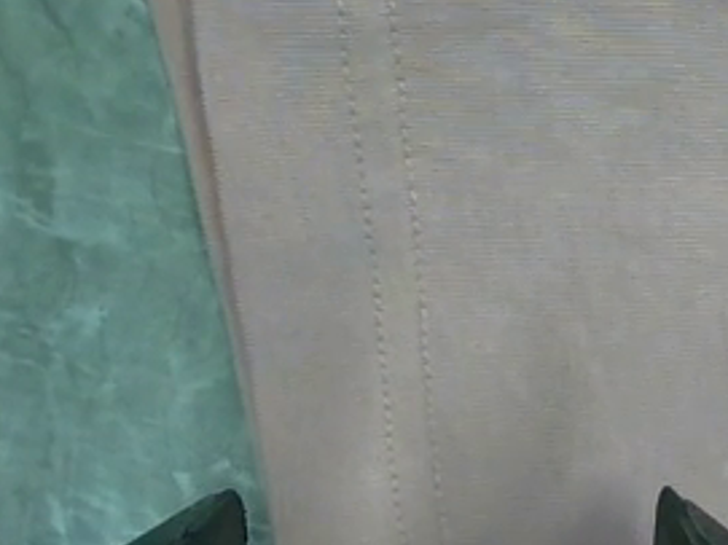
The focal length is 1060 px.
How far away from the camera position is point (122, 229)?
159 millimetres

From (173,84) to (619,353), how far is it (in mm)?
75

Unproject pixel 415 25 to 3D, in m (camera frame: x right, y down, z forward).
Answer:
(0.007, -0.034, 0.151)

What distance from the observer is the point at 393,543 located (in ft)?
0.546

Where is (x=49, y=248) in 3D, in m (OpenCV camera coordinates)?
(-0.045, -0.003, 0.161)

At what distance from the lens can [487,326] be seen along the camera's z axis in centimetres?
15.9

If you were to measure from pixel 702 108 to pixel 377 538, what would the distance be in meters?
0.082

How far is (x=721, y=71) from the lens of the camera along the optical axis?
0.149 m

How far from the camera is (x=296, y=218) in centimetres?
15.7

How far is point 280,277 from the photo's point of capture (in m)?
0.159

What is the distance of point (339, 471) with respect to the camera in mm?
164

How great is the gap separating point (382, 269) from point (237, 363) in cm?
2.6

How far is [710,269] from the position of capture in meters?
0.155

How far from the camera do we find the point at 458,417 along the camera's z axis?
16.2cm

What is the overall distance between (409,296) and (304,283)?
0.61 inches

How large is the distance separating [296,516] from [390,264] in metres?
0.043

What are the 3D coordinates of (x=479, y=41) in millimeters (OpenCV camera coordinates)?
(16, -32, 151)

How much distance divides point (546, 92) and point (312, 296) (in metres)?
0.045
